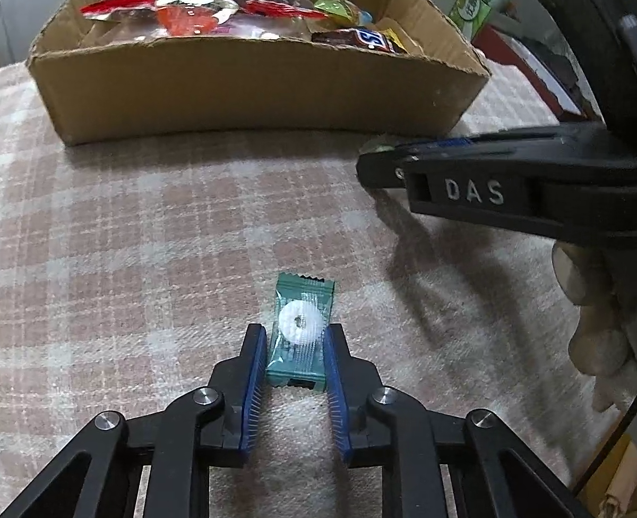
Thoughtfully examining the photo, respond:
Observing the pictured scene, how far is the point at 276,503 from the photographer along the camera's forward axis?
10.4 cm

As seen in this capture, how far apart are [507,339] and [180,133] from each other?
21.9 cm

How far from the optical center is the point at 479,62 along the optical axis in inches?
6.04

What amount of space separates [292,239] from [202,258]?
43 millimetres

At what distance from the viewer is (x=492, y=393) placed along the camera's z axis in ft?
0.483

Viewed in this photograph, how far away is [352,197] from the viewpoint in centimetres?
17.3

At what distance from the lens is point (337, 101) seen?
0.528ft

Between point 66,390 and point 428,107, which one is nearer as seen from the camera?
point 66,390

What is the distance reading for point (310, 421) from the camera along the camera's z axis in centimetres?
12.2

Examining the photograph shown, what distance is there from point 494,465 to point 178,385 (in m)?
0.112

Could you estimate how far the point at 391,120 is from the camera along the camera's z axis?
18.6 cm

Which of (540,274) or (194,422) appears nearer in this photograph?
(194,422)

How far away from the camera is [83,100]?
4.46 inches

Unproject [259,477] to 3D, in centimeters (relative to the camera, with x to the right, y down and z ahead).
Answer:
(-2.2, 8.7, 10.7)

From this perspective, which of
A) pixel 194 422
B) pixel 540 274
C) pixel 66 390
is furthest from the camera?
pixel 540 274

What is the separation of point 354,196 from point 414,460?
0.457 feet

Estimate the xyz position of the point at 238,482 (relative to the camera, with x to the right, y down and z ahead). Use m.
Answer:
(-0.030, 0.089, 0.104)
